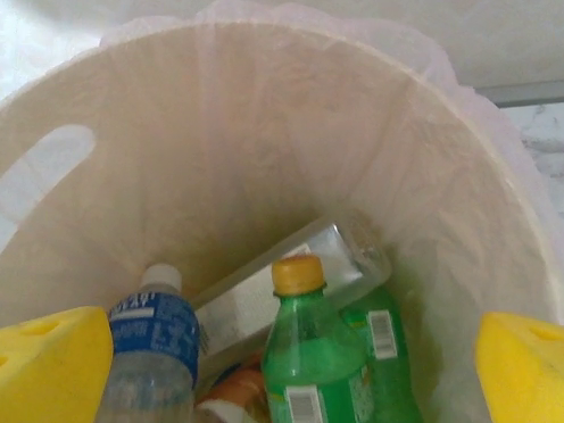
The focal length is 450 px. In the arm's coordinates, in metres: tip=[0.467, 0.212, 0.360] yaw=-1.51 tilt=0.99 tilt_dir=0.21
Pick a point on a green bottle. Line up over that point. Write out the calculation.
Green bottle: at (315, 356)
Spot straight below the gripper: (362, 393)
Error right in the image: about -0.023 m
Error up in the image: about 0.016 m
Image right, in the arm's axes = (cos(yaw), sin(yaw)) = (cos(-1.51), sin(-1.51)) = (0.061, -0.998)
Image up, in the arm's axes = (-sin(yaw), cos(yaw)) = (0.998, 0.061)
Move = error right * image right + error up * image up = -0.023 * (0.061, -0.998) + 0.016 * (0.998, 0.061) = (0.015, 0.024) m
Goal = tip + move = (0.467, 0.212) + (0.015, 0.024) = (0.482, 0.236) m
Length of the move = sqrt(0.015^2 + 0.024^2) = 0.028 m
Lined up already (within 0.02 m)? 0.028 >= 0.02, so no
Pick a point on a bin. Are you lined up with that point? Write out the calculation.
Bin: at (191, 140)
Spot straight below the gripper: (362, 393)
Error right in the image: about -0.088 m
Error up in the image: about 0.133 m
Image right, in the arm's axes = (cos(yaw), sin(yaw)) = (cos(-1.51), sin(-1.51)) = (0.061, -0.998)
Image up, in the arm's axes = (-sin(yaw), cos(yaw)) = (0.998, 0.061)
Move = error right * image right + error up * image up = -0.088 * (0.061, -0.998) + 0.133 * (0.998, 0.061) = (0.127, 0.096) m
Goal = tip + move = (0.467, 0.212) + (0.127, 0.096) = (0.594, 0.308) m
Length of the move = sqrt(0.127^2 + 0.096^2) = 0.159 m
Lined up (within 0.02 m)? 0.159 >= 0.02, so no
